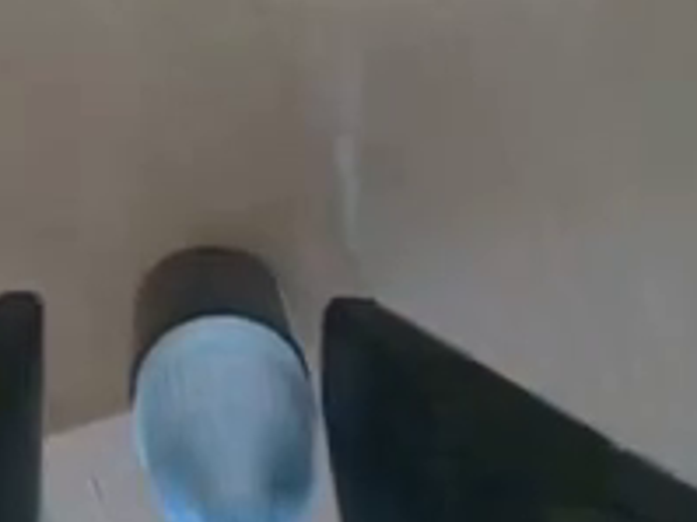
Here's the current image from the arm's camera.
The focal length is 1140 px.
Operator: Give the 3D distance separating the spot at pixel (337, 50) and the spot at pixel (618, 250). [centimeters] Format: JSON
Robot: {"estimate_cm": 4.1}
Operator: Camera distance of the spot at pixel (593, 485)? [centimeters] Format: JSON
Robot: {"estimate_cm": 7.3}
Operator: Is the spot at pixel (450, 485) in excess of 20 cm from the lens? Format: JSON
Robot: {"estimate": false}
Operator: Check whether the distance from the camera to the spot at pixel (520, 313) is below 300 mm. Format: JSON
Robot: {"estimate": true}
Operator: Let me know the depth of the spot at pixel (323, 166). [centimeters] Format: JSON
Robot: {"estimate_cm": 13.6}
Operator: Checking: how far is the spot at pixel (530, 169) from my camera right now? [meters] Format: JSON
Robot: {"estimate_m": 0.140}
